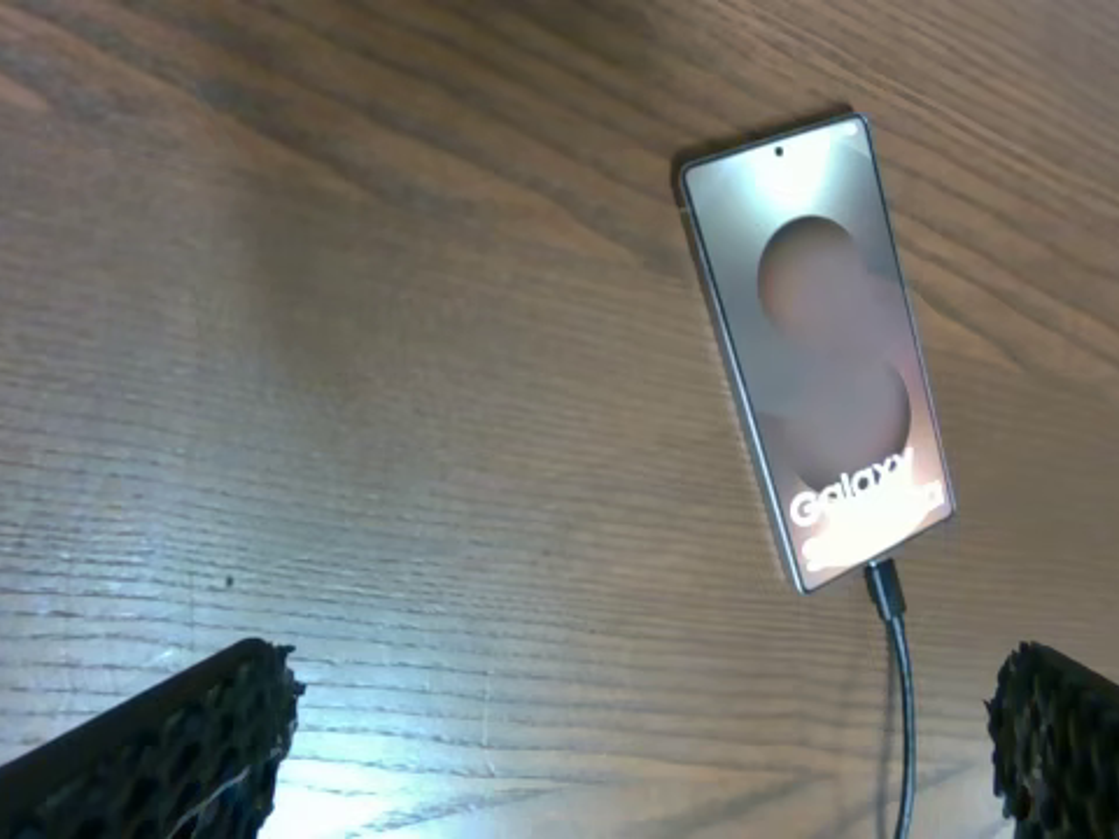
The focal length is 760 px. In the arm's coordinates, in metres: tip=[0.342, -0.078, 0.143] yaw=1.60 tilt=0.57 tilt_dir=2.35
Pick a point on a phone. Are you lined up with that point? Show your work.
Phone: at (786, 206)
Going straight down, the gripper lands at: (437, 492)
Offset right in the image ≈ 0.117 m
Offset up in the image ≈ 0.094 m
Image right, in the arm's axes = (cos(yaw), sin(yaw)) = (cos(1.60), sin(1.60)) = (-0.029, 1.000)
Image up, in the arm's axes = (-sin(yaw), cos(yaw)) = (-1.000, -0.029)
Move = offset right × image right + offset up × image up = 0.117 × (-0.029, 1.000) + 0.094 × (-1.000, -0.029) = (-0.097, 0.114) m
Goal = tip + move = (0.342, -0.078) + (-0.097, 0.114) = (0.245, 0.036) m
Length of the move = √((-0.097)² + 0.114²) = 0.150 m
Lined up (within 0.02 m)? 0.150 ≥ 0.02, so no
